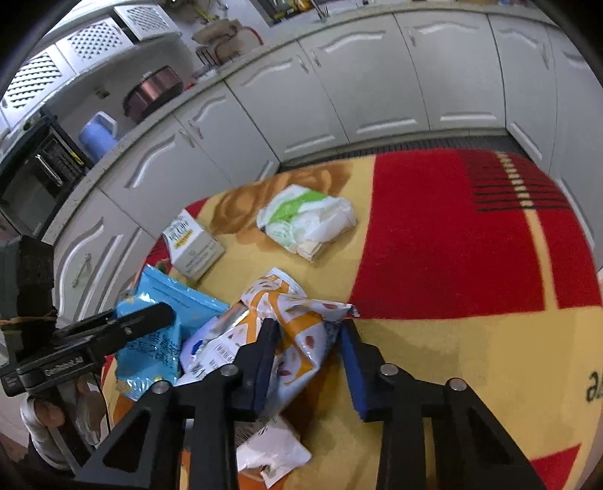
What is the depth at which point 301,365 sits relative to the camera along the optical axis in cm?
10.4

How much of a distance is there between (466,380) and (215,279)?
0.716 feet

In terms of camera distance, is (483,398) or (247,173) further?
(247,173)

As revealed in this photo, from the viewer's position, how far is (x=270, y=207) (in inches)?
7.67

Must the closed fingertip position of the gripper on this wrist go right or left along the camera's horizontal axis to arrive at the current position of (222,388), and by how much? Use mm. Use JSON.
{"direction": "left", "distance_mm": 28}

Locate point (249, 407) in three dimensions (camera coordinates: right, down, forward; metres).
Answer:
(-0.017, 0.044, 0.063)

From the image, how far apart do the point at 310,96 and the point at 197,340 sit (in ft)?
3.97

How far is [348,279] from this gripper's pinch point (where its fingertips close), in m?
0.05

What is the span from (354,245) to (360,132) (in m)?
1.18

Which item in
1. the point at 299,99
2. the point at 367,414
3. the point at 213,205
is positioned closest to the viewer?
the point at 367,414

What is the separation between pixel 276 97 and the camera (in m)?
0.97

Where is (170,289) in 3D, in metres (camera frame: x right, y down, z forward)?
(-0.114, 0.019, 0.176)

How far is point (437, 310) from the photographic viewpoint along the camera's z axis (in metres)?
0.11

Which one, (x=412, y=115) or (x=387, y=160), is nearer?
(x=387, y=160)

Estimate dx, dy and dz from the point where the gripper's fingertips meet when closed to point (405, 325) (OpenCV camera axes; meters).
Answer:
(0.055, -0.005, -0.013)

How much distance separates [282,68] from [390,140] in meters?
0.68

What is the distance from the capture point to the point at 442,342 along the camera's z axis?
0.10 m

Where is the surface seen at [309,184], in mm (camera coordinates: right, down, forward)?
(7, -85, 229)

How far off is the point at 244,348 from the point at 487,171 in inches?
8.72

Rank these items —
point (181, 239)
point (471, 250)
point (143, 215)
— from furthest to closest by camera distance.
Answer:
point (143, 215)
point (181, 239)
point (471, 250)

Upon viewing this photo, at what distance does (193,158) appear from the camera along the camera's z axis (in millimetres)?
793

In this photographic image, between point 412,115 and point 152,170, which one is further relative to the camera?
point 412,115

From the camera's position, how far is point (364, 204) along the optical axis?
18.1cm

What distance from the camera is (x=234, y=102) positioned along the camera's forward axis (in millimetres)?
986

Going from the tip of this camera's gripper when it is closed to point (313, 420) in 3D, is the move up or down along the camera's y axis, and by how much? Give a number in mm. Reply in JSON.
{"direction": "down", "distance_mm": 48}

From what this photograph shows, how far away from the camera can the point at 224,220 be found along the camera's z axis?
278 millimetres

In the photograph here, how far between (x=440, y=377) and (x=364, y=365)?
0.05 metres
